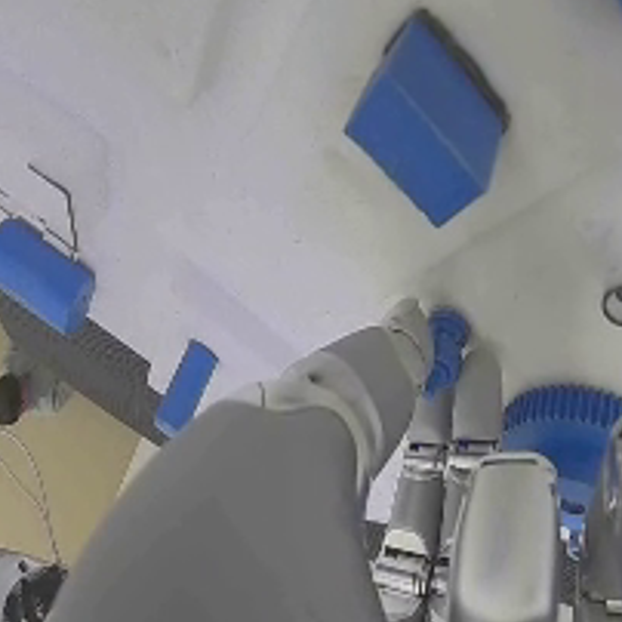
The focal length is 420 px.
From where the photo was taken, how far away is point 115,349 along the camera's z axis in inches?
13.06

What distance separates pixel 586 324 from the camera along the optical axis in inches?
3.74

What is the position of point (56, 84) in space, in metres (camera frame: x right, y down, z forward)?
(-0.079, -0.064, 0.120)

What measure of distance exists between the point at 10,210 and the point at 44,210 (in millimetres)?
61

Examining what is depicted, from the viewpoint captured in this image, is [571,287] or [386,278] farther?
[386,278]

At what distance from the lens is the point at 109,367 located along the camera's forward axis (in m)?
0.393

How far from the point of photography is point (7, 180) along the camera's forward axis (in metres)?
0.148

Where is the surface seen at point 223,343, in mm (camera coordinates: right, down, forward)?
(-38, 10, 183)

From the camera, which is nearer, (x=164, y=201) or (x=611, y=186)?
(x=611, y=186)

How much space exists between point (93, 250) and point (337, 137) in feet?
0.514

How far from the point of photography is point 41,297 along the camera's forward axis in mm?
205

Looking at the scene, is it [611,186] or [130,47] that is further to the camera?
[130,47]

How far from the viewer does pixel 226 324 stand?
0.173 meters

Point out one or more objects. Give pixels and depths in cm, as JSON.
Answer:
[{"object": "round blue toothed gear", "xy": [565, 423], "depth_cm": 10.7}]

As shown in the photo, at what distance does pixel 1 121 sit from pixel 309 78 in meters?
0.114

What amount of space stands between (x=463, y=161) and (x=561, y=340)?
6.6cm

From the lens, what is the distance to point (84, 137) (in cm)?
13.2

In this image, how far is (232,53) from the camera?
0.299 feet
